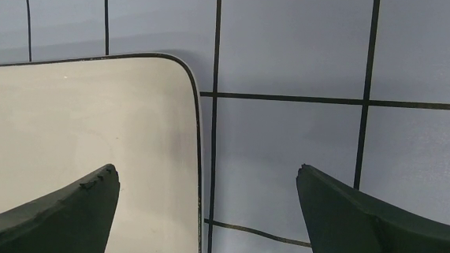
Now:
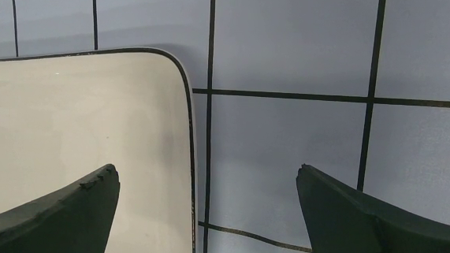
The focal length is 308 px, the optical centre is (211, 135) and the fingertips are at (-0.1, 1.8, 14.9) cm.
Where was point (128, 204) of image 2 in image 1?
[136, 201]
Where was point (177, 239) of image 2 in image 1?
[184, 234]
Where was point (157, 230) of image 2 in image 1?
[164, 226]
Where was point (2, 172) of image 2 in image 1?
[13, 170]
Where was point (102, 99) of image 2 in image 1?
[113, 102]
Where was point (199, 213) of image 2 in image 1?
[204, 209]
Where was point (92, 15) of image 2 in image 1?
[104, 22]
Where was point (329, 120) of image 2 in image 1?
[327, 121]
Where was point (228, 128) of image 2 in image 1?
[232, 129]
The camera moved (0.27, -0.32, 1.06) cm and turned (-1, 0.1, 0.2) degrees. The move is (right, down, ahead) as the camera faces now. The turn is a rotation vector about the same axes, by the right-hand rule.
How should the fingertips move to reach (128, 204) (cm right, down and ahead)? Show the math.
Match in image 1: (136, 201)
Lens distortion: small
Without the rotation = (136, 201) rotated by (1, -0.1, -0.2) degrees = (136, 196)
Disparity in x = 136 - 128 = 8 px, too small to triangulate
Estimated depth ≈ 20.5 cm
Right of the camera = (x - centre x) · depth / focal length = (128 - 211) · 20.5 / 308 = -5.5 cm
Down from the camera = (y - centre y) · depth / focal length = (204 - 135) · 20.5 / 308 = 4.6 cm
Offset = (right, down, depth) - fingertips = (-5.5, 4.6, 20.5) - (-0.1, 1.8, 14.9) = (-5.4, 2.8, 5.6) cm
Between the fingers? no
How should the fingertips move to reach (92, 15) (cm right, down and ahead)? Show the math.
Match in image 1: (104, 22)
Lens distortion: small
Without the rotation = (104, 22) rotated by (1, -0.1, -0.2) degrees = (102, 16)
Disparity in x = 102 - 92 = 10 px
Pixels from centre = 102 - 211 = -109 px
Depth = (focal length · move right - pixels from centre · move ahead) / disparity = (308 · 0.27 - (-109) · 1.06) / 10 = (83.16 - (-115.54)) / 10 = 198.7 / 10 = 19.9 cm
Right of the camera = (x - centre x) · depth / focal length = (92 - 211) · 19.9 / 308 = -7.7 cm
Down from the camera = (y - centre y) · depth / focal length = (15 - 135) · 19.9 / 308 = -7.8 cm
Offset = (right, down, depth) - fingertips = (-7.7, -7.8, 19.9) - (-0.1, 1.8, 14.9) = (-7.6, -9.6, 5.0) cm
Between the fingers? no
